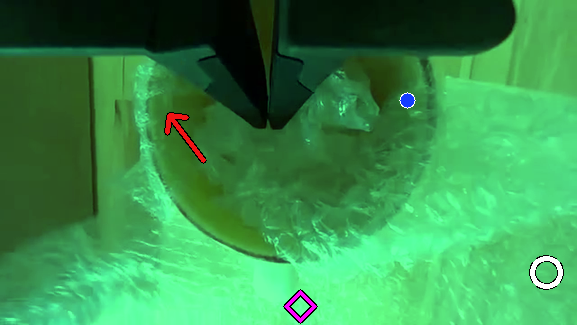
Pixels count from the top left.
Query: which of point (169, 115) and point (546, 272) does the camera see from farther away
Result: point (546, 272)
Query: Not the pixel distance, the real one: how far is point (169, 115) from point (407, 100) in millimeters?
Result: 87 millimeters
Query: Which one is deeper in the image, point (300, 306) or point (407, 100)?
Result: point (300, 306)
